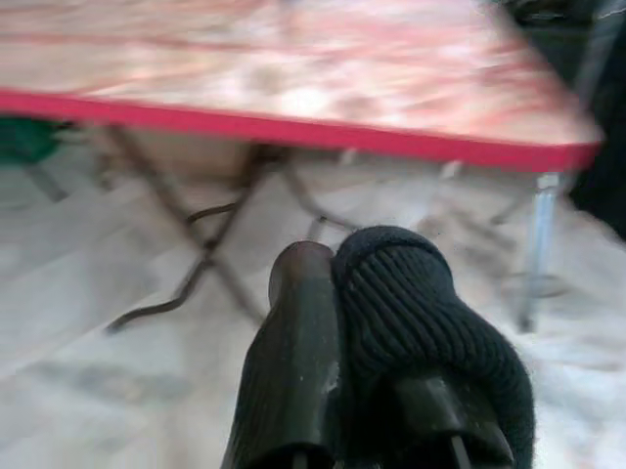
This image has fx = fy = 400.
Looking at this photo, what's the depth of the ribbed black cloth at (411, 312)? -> 2.5 inches.
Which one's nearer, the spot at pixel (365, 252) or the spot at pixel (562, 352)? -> The spot at pixel (365, 252).
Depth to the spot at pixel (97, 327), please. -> 37.4 inches.
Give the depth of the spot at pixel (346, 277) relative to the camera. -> 2.8 inches.
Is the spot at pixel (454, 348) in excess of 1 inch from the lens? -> Yes.
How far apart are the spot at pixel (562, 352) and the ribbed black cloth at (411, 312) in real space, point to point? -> 42.3 inches.
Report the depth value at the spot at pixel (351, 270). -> 2.8 inches.
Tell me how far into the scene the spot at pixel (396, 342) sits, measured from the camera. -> 2.4 inches.
